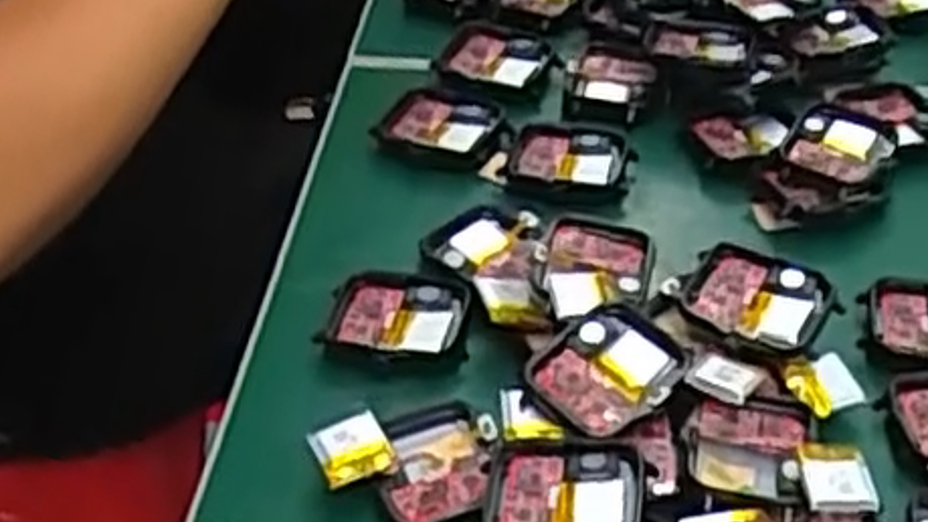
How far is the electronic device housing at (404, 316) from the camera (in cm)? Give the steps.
Endpoints: (333, 304), (464, 326)
True span ~ 4.3 cm
Span in the image = sqrt((464 - 333)**2 + (326 - 304)**2) = 133 px
Focal length ~ 1330 px
Depth = focal length * true span / span in the image = 1330 * 4.3 / 133 = 43.0 cm
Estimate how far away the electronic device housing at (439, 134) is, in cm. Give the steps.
Endpoints: (387, 111), (499, 147)
True span ~ 4.6 cm
Span in the image = sqrt((499 - 387)**2 + (147 - 111)**2) = 118 px
Depth = focal length * true span / span in the image = 1330 * 4.6 / 118 = 51.8 cm
